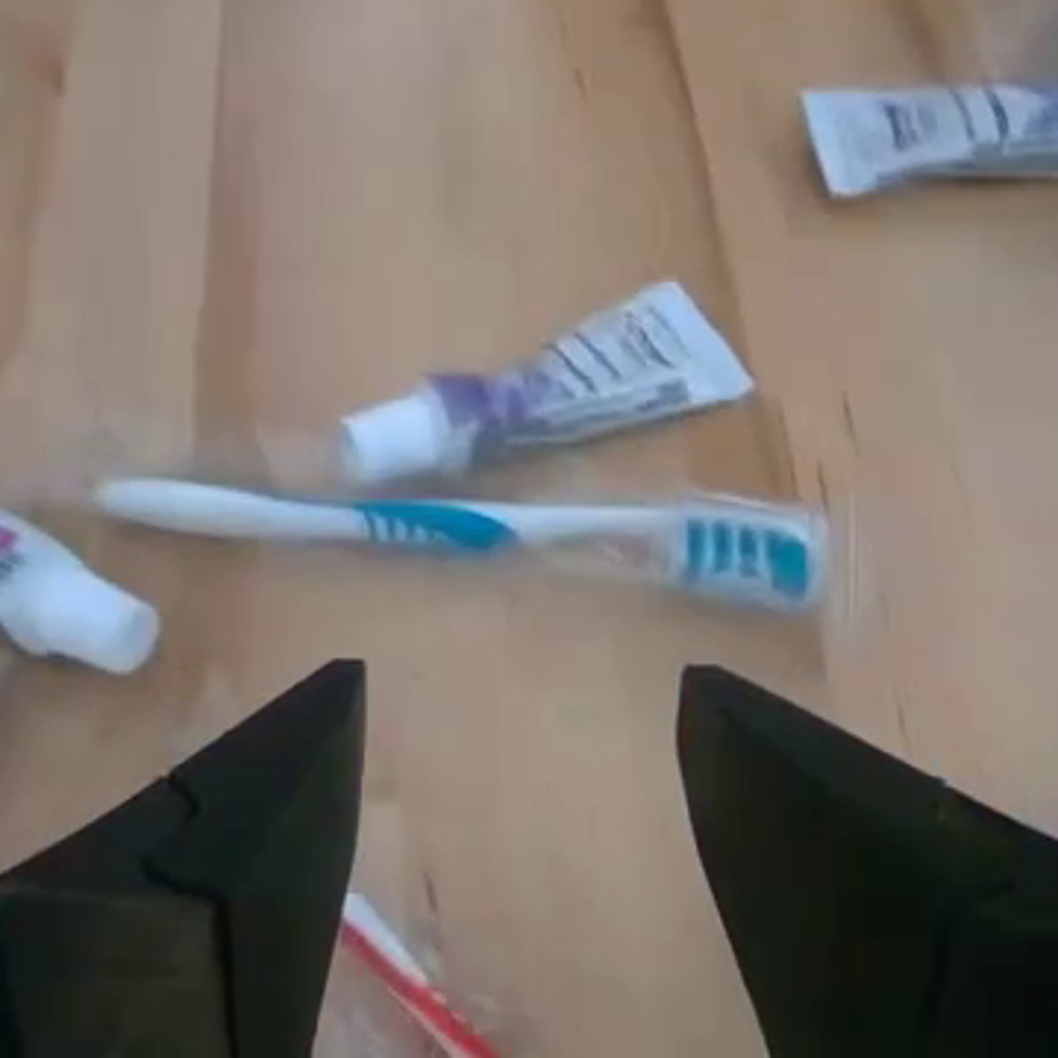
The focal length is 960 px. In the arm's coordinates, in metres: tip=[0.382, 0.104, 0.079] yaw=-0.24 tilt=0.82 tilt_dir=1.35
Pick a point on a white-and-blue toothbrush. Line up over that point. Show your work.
White-and-blue toothbrush: at (736, 548)
Going straight down, the gripper lands at: (510, 825)
Gap right in the image ≈ 0.049 m
Gap up in the image ≈ 0.056 m
Image right, in the arm's axes = (cos(yaw), sin(yaw)) = (cos(-0.24), sin(-0.24)) = (0.971, -0.238)
Image up, in the arm's axes = (-sin(yaw), cos(yaw)) = (0.238, 0.971)
Move = gap right × image right + gap up × image up = 0.049 × (0.971, -0.238) + 0.056 × (0.238, 0.971) = (0.061, 0.043) m
Target = tip + move = (0.382, 0.104) + (0.061, 0.043) = (0.443, 0.147) m
Length of the move = √(0.061² + 0.043²) = 0.075 m
Lined up before moving (within 0.02 m)? 0.075 ≥ 0.02, so no
